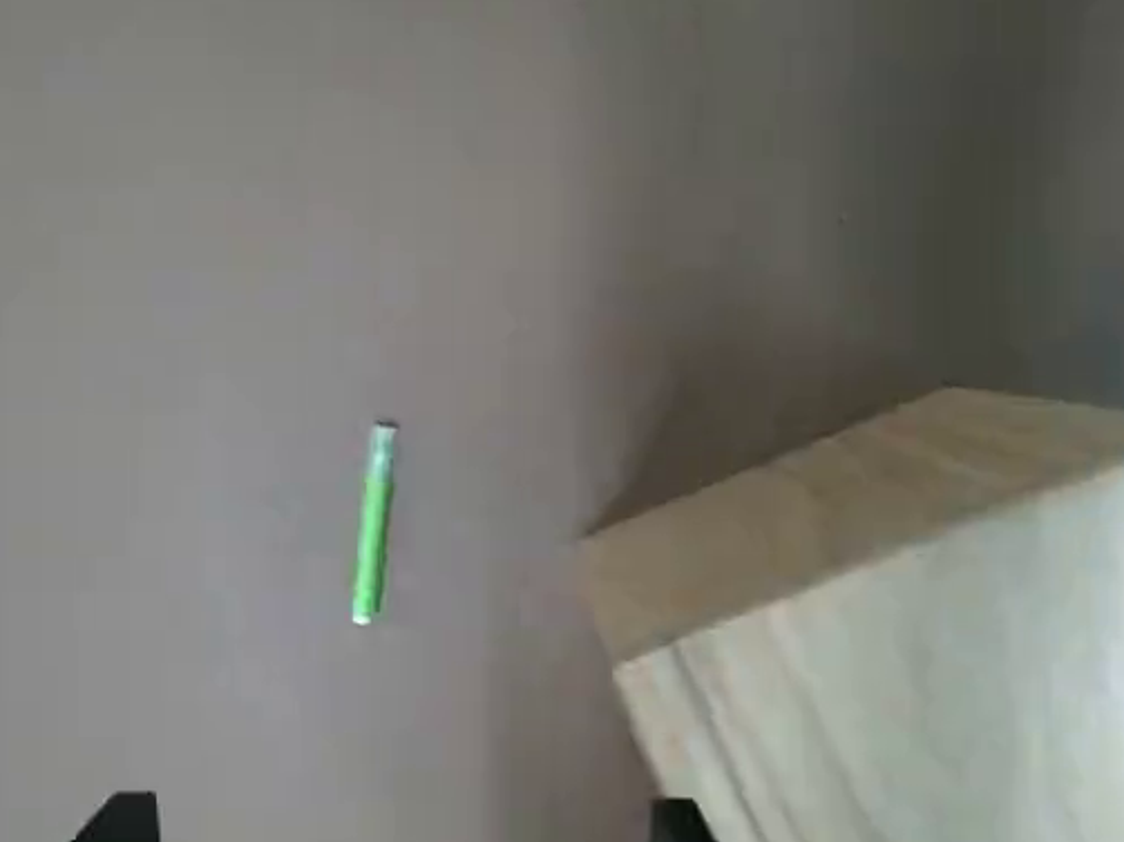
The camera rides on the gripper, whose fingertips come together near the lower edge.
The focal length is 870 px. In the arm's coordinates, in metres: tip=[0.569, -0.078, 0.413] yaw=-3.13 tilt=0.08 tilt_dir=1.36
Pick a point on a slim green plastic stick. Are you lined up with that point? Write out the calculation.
Slim green plastic stick: pixel (369, 575)
Going straight down, the gripper lands at: (464, 477)
Error right in the picture ≈ -0.063 m
Error up in the picture ≈ -0.065 m
Picture right, in the arm's axes = (cos(yaw), sin(yaw)) = (cos(-3.13), sin(-3.13)) = (-1.000, -0.012)
Picture up, in the arm's axes = (-sin(yaw), cos(yaw)) = (0.012, -1.000)
Move = error right × picture right + error up × picture up = -0.063 × (-1.000, -0.012) + (-0.065) × (0.012, -1.000) = (0.062, 0.066) m
New position = tip + move = (0.569, -0.078) + (0.062, 0.066) = (0.631, -0.012) m
Length of the move = √(0.062² + 0.066²) = 0.091 m
Lined up (within 0.02 m)? 0.091 ≥ 0.02, so no
